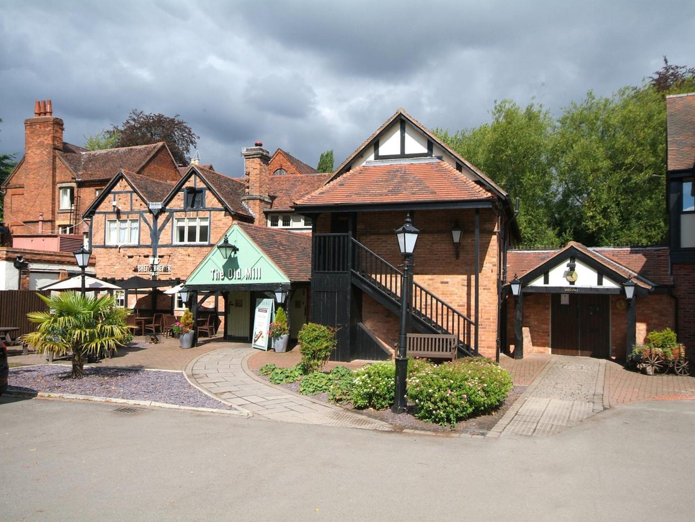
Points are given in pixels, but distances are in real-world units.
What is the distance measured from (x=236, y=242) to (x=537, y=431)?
11439 millimetres

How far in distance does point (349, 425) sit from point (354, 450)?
140cm

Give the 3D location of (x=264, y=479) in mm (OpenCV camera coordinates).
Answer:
(-902, 2394, 5787)

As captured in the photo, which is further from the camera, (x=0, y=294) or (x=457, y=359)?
(x=0, y=294)

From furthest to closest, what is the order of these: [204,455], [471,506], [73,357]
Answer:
[73,357] → [204,455] → [471,506]

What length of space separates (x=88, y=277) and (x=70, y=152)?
18.3 meters

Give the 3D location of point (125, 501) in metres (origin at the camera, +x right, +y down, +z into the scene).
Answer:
(-2.17, 2.35, 5.22)

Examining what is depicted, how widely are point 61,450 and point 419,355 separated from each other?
7881mm

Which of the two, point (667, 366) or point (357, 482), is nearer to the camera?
point (357, 482)

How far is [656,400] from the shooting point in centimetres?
1023

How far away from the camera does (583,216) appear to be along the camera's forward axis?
1113 inches

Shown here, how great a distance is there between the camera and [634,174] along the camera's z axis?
26.3m

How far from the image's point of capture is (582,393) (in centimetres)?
1073

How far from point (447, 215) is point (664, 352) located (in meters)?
6.65

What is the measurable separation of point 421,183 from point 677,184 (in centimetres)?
743

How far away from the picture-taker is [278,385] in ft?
37.2

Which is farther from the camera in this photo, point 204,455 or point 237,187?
point 237,187

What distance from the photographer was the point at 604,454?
6.76 metres

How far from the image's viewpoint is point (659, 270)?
15.4m

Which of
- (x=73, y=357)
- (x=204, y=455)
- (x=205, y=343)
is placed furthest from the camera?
(x=205, y=343)

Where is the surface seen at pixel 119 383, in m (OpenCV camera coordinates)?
(-4.91, 2.63, 11.49)

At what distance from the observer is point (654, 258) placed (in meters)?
15.9

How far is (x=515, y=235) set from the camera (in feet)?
72.4
